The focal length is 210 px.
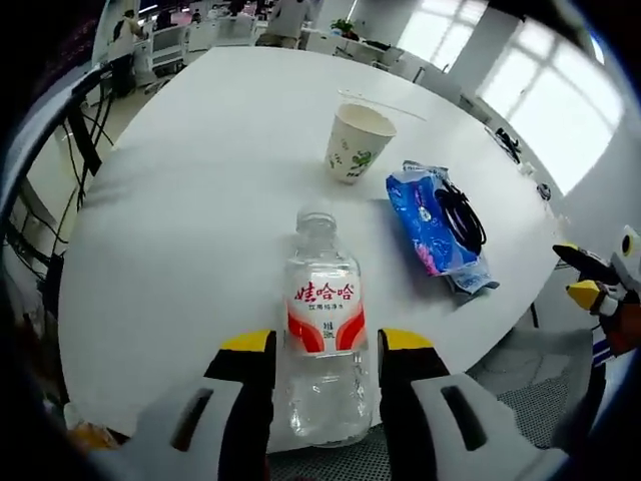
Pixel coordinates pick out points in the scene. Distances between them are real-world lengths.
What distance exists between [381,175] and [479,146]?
67.6cm

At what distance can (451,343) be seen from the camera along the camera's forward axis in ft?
0.604

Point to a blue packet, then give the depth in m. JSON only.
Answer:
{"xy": [429, 215], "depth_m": 0.235}

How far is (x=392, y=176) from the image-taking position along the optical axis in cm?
23.2

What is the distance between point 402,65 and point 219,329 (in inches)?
151.82

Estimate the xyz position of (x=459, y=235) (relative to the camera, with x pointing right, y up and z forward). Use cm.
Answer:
(17.0, 0.3, 23.4)

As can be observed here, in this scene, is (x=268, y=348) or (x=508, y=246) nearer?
(x=268, y=348)

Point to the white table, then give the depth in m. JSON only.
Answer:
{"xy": [200, 180], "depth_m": 0.200}

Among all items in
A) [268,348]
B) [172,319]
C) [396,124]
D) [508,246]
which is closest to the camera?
[268,348]

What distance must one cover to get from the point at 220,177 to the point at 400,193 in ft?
0.675

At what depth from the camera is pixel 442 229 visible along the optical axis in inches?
8.84

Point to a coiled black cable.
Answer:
[461, 212]

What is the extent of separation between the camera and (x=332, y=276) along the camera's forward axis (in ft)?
0.408

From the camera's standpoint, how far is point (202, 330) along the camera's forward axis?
0.440 ft

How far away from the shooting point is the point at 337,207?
0.757 ft

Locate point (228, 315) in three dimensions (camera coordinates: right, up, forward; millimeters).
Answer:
(-78, -61, 147)

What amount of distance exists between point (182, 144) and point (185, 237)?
0.503ft

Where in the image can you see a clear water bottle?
(322, 321)

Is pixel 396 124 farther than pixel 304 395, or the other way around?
pixel 396 124

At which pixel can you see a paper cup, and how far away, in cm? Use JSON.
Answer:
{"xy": [353, 142], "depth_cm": 19.7}

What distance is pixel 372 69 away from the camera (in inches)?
29.23

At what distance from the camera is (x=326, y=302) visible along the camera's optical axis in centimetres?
11.6
